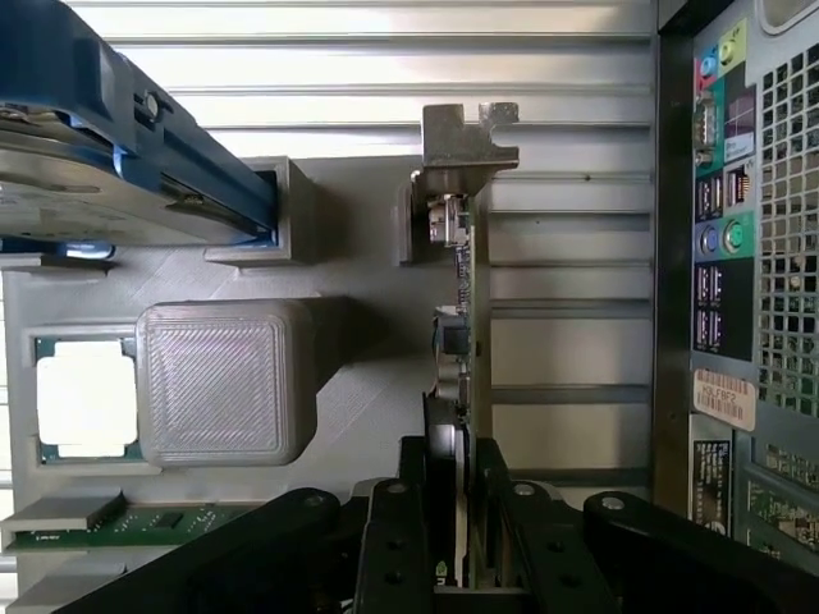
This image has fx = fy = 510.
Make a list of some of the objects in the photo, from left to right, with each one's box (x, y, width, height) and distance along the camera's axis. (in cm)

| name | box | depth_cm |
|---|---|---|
| green RAM module | [6, 504, 247, 47] | 20.9 |
| gray plastic block | [137, 298, 188, 169] | 8.2 |

